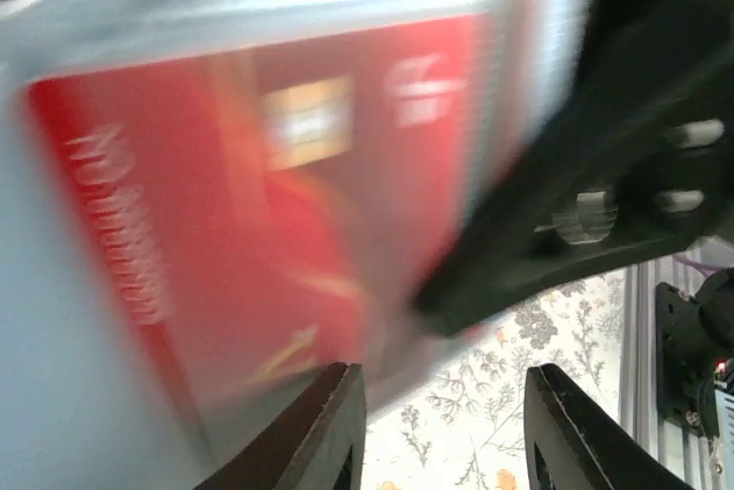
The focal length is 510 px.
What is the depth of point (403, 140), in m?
0.076
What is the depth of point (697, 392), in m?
0.561
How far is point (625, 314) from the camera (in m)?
0.624
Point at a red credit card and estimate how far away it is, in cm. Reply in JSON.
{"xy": [262, 163], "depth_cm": 6.4}
